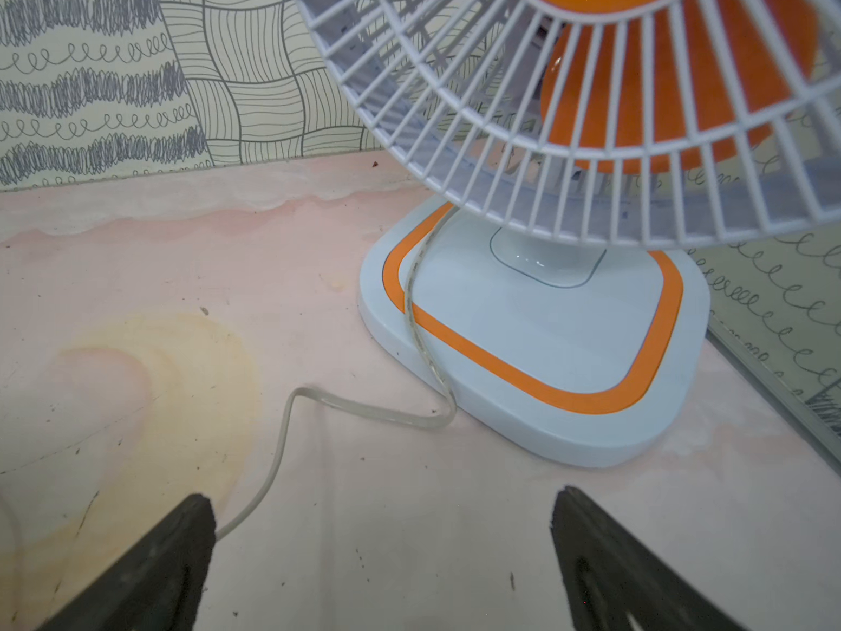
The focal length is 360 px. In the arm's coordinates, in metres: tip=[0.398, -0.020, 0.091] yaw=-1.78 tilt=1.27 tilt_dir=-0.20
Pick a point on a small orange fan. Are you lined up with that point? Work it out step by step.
Small orange fan: at (747, 47)
Going straight down, the gripper lands at: (382, 580)
Offset right in the image ≈ 0.085 m
Offset up in the image ≈ 0.066 m
Image right, in the arm's axes = (cos(yaw), sin(yaw)) = (cos(-1.78), sin(-1.78)) = (-0.208, -0.978)
Image up, in the arm's axes = (-sin(yaw), cos(yaw)) = (0.978, -0.208)
Move = offset right × image right + offset up × image up = 0.085 × (-0.208, -0.978) + 0.066 × (0.978, -0.208) = (0.047, -0.097) m
New position = tip + move = (0.398, -0.020) + (0.047, -0.097) = (0.445, -0.117) m
Length of the move = √(0.047² + (-0.097)²) = 0.108 m
Lined up (within 0.02 m)? 0.108 ≥ 0.02, so no
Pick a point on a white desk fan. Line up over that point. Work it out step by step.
White desk fan: at (569, 106)
Going straight down, the gripper lands at: (382, 580)
Offset right in the image ≈ 0.057 m
Offset up in the image ≈ 0.084 m
Image right, in the arm's axes = (cos(yaw), sin(yaw)) = (cos(-1.78), sin(-1.78)) = (-0.208, -0.978)
Image up, in the arm's axes = (-sin(yaw), cos(yaw)) = (0.978, -0.208)
Move = offset right × image right + offset up × image up = 0.057 × (-0.208, -0.978) + 0.084 × (0.978, -0.208) = (0.070, -0.073) m
New position = tip + move = (0.398, -0.020) + (0.070, -0.073) = (0.468, -0.093) m
Length of the move = √(0.070² + (-0.073)²) = 0.101 m
Lined up to begin with (within 0.02 m)? 0.101 ≥ 0.02, so no
